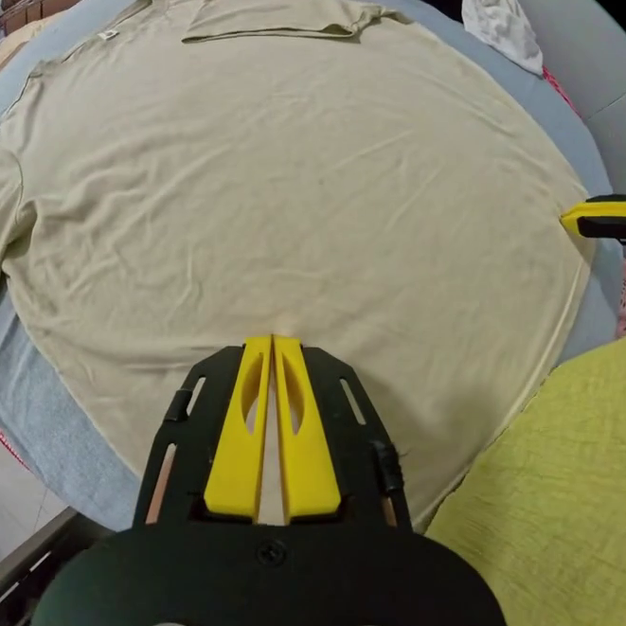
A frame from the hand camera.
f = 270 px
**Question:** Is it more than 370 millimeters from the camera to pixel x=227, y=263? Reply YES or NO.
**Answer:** NO

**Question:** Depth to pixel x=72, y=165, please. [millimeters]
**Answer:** 184 millimeters, roughly.

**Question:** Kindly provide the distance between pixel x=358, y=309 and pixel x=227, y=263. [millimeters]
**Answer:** Around 106 millimeters, point to point.

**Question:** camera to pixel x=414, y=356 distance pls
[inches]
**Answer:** Approximately 8.3 inches.

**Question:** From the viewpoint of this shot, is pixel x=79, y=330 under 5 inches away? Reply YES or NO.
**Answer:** NO

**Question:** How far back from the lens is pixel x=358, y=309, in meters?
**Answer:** Around 0.208 meters.

